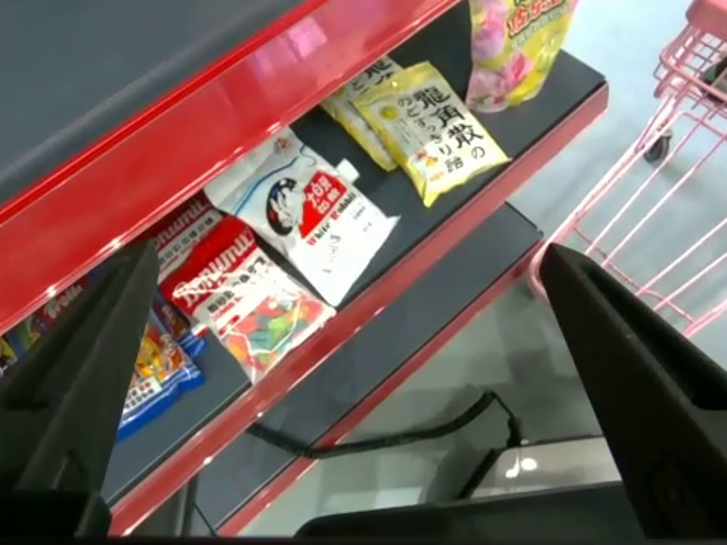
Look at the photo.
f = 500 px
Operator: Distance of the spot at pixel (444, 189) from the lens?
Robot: 643 millimetres.
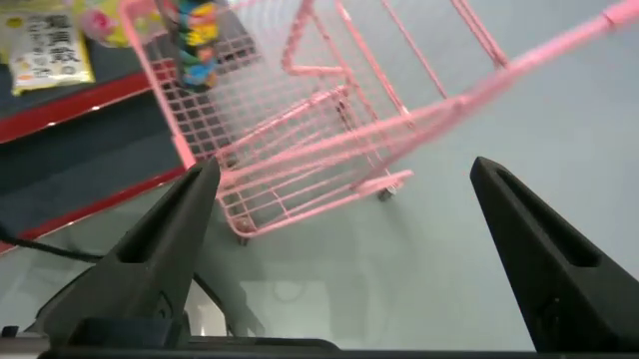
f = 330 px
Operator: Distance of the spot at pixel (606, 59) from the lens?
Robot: 1578 millimetres.
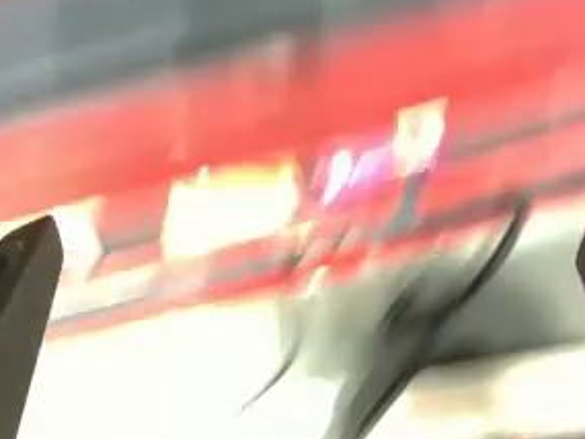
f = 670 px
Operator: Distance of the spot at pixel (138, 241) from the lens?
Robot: 573 millimetres.
